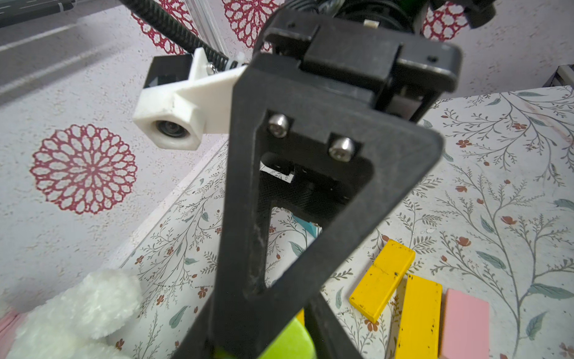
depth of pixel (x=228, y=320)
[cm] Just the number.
5.6
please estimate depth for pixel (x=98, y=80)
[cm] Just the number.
38.1
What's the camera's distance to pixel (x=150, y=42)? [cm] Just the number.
46.0
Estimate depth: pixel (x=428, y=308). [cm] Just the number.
22.4
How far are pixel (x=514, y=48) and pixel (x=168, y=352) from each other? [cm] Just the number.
72.6
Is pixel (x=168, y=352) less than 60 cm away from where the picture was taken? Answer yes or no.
Yes
